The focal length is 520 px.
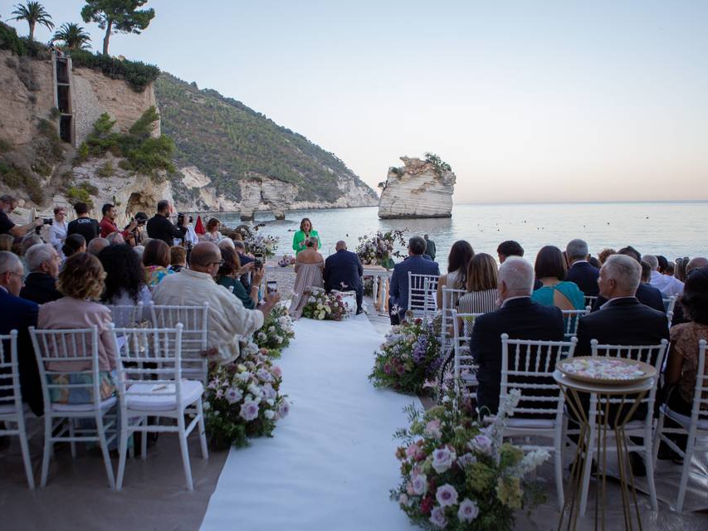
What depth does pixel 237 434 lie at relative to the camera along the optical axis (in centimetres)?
368

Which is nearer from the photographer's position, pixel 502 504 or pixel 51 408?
pixel 502 504

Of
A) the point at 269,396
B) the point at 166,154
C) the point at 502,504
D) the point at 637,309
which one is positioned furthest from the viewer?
the point at 166,154

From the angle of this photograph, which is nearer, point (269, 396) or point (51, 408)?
point (51, 408)

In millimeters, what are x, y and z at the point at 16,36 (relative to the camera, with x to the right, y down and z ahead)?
(-18370, -12430, 28399)

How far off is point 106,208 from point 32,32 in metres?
36.9

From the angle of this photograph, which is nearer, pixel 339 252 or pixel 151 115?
pixel 339 252

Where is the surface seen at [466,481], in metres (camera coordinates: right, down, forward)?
(0.56, 1.07, 2.61)

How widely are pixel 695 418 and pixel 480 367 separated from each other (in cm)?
124

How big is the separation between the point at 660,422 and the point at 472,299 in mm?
1504

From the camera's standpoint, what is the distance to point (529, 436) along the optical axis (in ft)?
12.1

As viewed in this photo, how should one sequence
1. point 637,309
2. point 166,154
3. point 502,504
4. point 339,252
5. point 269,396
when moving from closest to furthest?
1. point 502,504
2. point 637,309
3. point 269,396
4. point 339,252
5. point 166,154

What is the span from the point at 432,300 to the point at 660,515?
13.2ft

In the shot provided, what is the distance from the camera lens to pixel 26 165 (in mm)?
27404

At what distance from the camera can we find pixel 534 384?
9.58 feet

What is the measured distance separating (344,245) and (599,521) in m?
5.97

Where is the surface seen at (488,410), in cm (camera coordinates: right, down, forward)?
(78, 84, 305)

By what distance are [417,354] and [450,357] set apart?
59 centimetres

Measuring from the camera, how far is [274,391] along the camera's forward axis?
388cm

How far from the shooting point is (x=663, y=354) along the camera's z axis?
2873 millimetres

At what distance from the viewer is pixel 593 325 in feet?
10.2

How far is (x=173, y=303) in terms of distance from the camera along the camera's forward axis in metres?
3.75

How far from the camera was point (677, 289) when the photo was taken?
5.66 meters
